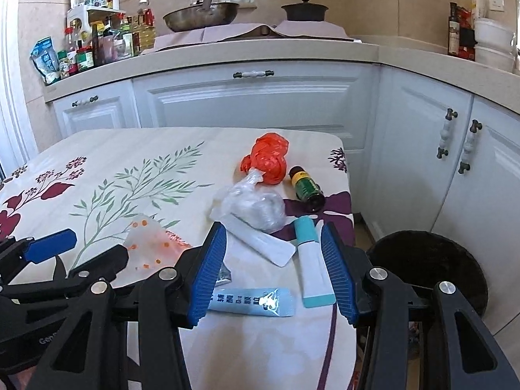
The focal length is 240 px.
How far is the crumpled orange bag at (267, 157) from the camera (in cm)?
28.8
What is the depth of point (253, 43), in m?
0.61
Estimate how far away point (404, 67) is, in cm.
54.4
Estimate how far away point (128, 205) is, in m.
0.26
